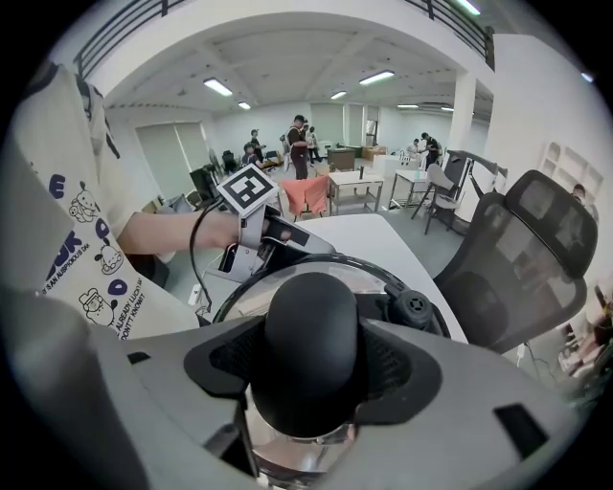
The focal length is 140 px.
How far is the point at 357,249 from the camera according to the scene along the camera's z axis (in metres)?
0.49

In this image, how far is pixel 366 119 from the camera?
4.39m

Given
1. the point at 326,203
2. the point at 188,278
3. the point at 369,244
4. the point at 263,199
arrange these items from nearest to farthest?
the point at 263,199 → the point at 369,244 → the point at 188,278 → the point at 326,203

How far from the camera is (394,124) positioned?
13.481ft

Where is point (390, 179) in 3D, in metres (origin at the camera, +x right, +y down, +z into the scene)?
(2.252, -1.943, 3.596)

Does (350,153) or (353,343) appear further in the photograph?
(350,153)

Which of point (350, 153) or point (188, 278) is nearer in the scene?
point (188, 278)

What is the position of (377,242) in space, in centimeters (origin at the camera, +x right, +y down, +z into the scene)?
(24.7, -1.9, 50.6)

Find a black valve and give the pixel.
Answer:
(414,308)

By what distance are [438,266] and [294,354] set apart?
1.83 meters

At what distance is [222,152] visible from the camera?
452.7cm

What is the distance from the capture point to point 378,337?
61 millimetres

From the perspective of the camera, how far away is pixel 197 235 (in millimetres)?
184

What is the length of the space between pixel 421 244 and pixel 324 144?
549.4cm

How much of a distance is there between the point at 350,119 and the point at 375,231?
6.37m

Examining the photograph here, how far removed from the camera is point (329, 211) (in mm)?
2343

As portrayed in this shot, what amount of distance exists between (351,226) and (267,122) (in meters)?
6.26

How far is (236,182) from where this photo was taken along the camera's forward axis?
0.17 m
